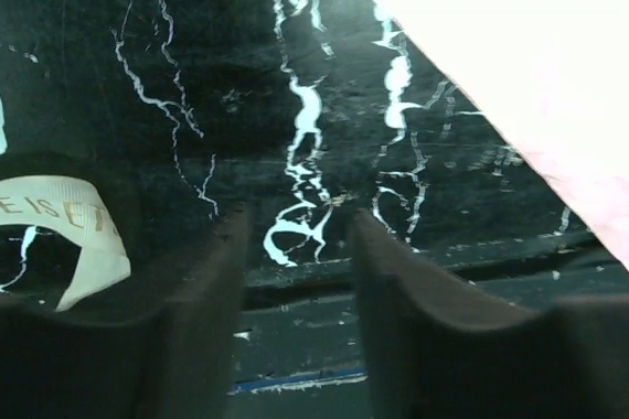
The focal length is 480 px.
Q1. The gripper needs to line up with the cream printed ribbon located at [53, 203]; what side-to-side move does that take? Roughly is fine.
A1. Looks like 3 inches left.

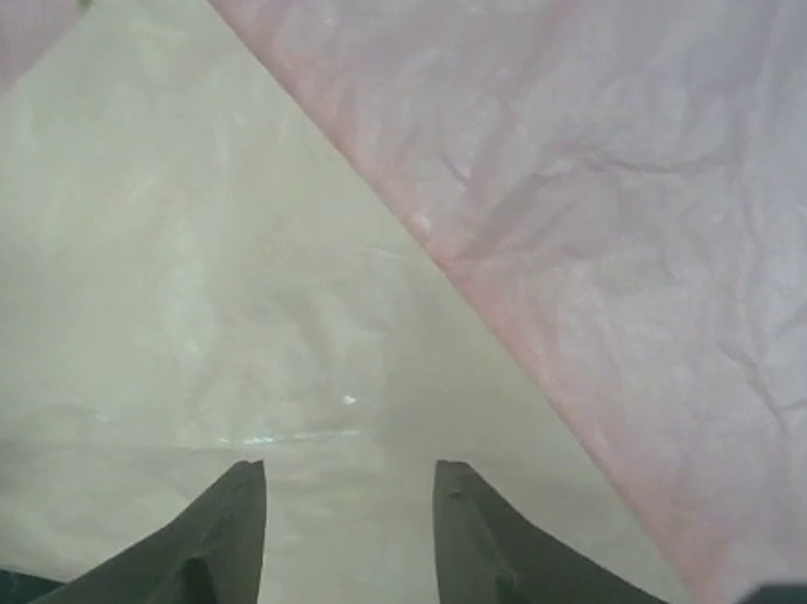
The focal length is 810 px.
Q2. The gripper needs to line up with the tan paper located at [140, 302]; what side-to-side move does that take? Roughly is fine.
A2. Looks like 3 inches left.

